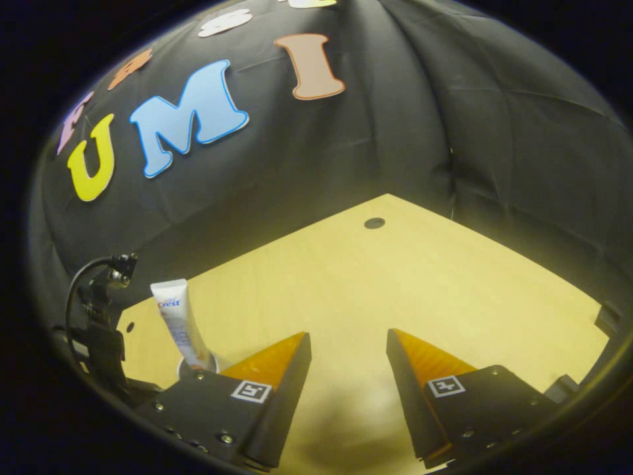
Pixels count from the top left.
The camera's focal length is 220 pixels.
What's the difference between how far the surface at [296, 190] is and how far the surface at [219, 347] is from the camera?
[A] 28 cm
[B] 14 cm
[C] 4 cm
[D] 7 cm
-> A
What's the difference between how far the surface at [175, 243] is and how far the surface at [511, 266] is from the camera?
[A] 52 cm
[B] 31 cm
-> B
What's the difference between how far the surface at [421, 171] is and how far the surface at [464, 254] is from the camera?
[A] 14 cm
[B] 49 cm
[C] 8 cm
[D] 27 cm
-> D
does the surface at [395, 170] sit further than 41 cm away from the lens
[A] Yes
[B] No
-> A
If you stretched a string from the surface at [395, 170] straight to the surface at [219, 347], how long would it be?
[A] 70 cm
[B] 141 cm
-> A
